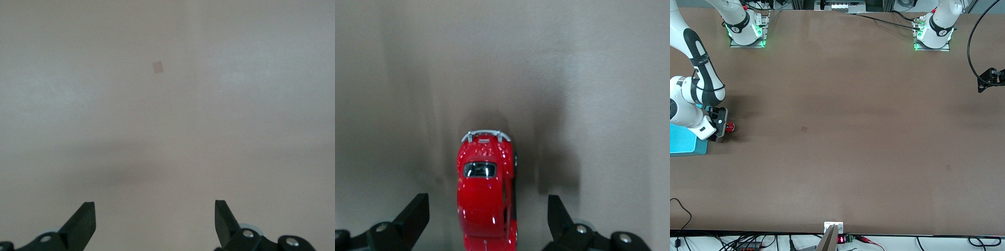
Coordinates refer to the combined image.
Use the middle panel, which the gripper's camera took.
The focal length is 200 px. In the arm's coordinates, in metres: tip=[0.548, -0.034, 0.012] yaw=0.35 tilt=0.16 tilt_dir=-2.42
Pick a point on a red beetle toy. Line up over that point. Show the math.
Red beetle toy: at (485, 196)
Where the gripper would land: (490, 200)
Gap right in the picture ≈ 0.004 m
Gap up in the picture ≈ 0.020 m
Picture right, in the arm's axes = (cos(yaw), sin(yaw)) = (cos(0.35), sin(0.35)) = (0.939, 0.343)
Picture up, in the arm's axes = (-sin(yaw), cos(yaw)) = (-0.343, 0.939)
Move = gap right × picture right + gap up × picture up = 0.004 × (0.939, 0.343) + 0.020 × (-0.343, 0.939) = (-0.003, 0.020) m
Target = tip + move = (0.548, -0.034) + (-0.003, 0.020) = (0.545, -0.014) m
Distance to move = √((-0.003)² + 0.020²) = 0.02022 m
Lined up before moving (within 0.02 m)? 0.02022 ≥ 0.02, so no
